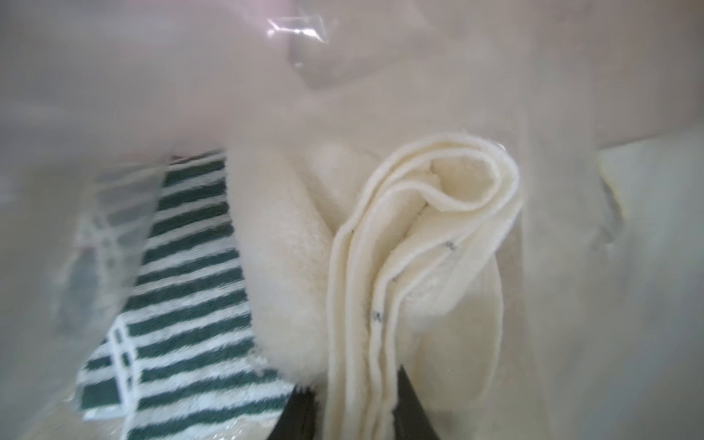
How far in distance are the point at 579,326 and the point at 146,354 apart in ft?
1.24

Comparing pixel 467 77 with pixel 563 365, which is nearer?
pixel 563 365

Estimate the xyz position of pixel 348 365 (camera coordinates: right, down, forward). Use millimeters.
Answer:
(-1, 36, 65)

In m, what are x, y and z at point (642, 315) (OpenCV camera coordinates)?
(0.274, 0.084, 0.231)

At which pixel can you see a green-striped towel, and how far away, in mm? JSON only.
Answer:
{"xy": [191, 274], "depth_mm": 215}

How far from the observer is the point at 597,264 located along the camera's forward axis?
0.24m

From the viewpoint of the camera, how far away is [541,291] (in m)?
0.23

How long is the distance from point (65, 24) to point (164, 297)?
31.8 centimetres

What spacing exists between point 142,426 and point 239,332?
9.2cm

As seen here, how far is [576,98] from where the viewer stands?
0.29 m

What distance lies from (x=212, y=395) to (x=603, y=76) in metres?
0.52

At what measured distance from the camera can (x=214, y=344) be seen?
0.20 metres

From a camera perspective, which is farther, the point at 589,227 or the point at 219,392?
the point at 589,227

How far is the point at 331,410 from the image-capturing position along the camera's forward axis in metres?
0.06

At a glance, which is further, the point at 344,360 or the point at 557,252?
the point at 557,252

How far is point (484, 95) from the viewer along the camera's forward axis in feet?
0.93

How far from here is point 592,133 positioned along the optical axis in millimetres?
278

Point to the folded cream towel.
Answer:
(400,236)

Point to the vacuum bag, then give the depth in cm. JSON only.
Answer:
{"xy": [571, 95], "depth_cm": 29.1}

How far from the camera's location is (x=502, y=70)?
0.29 m
